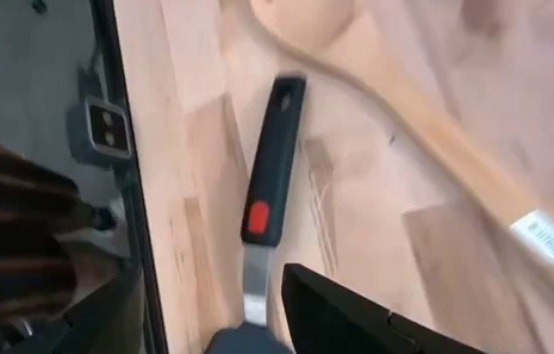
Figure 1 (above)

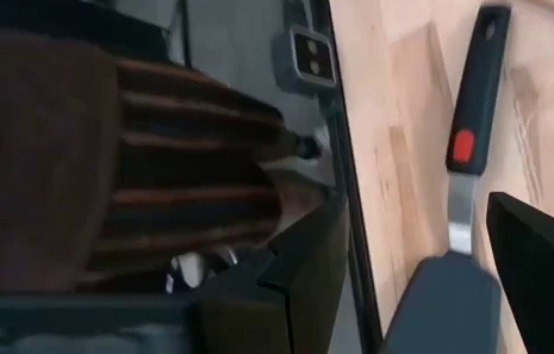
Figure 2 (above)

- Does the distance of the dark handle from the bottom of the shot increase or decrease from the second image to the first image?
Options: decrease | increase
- decrease
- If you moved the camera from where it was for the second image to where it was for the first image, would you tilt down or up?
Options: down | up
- up
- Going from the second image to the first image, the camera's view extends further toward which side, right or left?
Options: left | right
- right
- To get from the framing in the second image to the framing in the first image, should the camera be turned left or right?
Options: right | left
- right
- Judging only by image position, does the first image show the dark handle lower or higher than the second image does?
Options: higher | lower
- lower
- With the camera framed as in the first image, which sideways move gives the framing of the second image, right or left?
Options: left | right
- left
